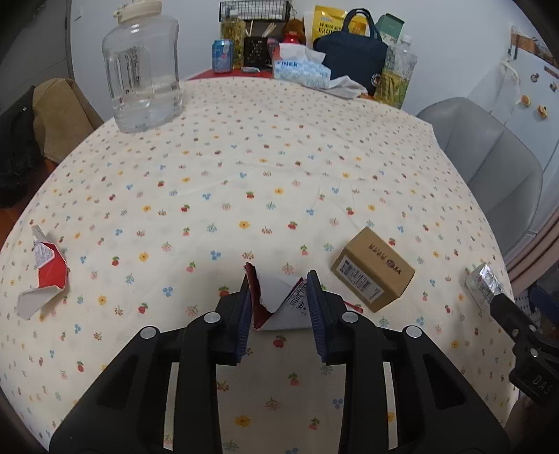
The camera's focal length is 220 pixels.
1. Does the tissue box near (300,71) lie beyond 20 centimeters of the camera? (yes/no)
Yes
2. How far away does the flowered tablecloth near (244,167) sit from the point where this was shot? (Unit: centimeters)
Around 21 centimeters
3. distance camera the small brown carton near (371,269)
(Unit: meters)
Around 0.11 meters
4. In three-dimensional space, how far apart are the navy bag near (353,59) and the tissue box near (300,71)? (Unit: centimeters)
Around 20 centimeters
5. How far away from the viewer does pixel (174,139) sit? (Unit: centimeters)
Around 24 centimeters
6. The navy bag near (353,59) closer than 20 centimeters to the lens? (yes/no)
No
